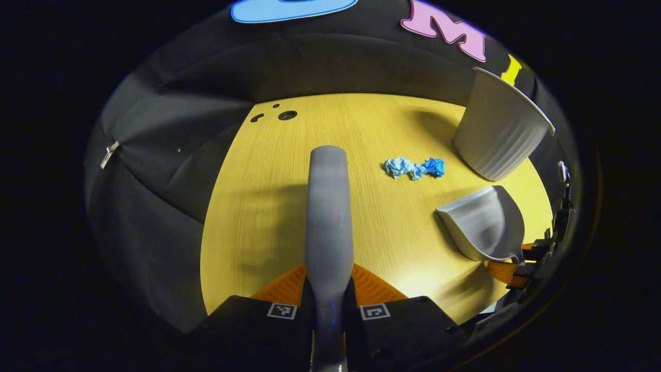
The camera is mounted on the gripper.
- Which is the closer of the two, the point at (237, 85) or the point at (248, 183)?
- The point at (248, 183) is in front.
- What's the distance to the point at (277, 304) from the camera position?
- 0.067 m or so.
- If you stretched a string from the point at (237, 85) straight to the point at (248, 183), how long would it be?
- Roughly 0.354 m in a straight line.
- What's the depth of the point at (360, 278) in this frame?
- Approximately 0.107 m.
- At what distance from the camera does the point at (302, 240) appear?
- Somewhere near 0.221 m.
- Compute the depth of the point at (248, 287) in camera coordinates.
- Its depth is about 0.180 m.
